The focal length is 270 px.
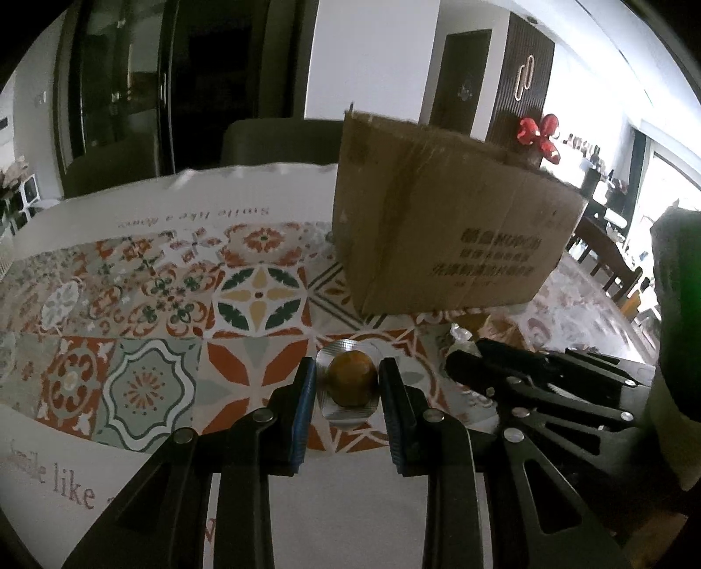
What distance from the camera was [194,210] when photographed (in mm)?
355

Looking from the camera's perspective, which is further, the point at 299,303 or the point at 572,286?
the point at 572,286

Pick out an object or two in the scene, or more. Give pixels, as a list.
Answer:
- clear blister pack (352, 384)

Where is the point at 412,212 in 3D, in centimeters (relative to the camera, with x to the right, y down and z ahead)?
(4.2, -5.5, 16.4)

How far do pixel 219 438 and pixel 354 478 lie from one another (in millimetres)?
101

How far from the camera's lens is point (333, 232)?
1.014 ft

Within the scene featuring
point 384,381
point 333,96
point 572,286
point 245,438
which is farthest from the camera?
point 333,96

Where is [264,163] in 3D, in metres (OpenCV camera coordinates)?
(-0.190, -0.311, 0.549)

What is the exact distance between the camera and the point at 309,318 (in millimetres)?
226

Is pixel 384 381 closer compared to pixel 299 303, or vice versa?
pixel 384 381

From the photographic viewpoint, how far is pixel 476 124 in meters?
2.06

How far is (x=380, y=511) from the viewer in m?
0.12

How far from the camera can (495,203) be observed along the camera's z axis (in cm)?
16.7

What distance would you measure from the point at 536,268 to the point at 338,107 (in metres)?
1.24

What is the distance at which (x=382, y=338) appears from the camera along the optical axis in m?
0.22

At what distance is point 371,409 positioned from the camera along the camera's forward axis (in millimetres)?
122

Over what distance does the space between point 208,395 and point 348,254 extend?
0.570 feet

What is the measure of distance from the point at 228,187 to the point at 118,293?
0.29 metres
